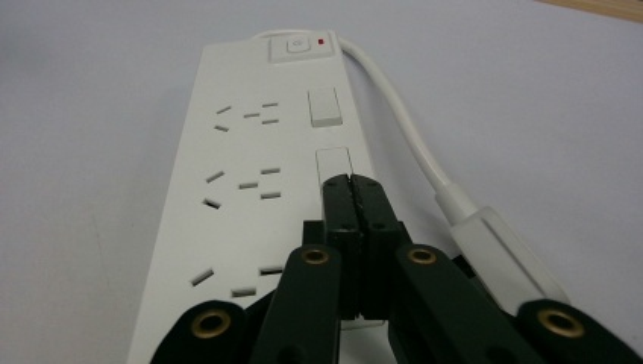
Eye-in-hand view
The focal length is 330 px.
For this image, determine the depth of the small rocker switch at 331,161. 13.6 cm
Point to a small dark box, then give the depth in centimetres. Not in this picture
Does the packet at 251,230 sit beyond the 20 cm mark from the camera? Not in frame
Straight-line distance, the spot at pixel 469,288 to the spot at pixel 90,134? 22.1 cm
Estimate the distance that separates the spot at pixel 605,123 and the power strip at 243,188. 18.9 cm
Give me the depth of the spot at pixel 52,102. 22.2 cm
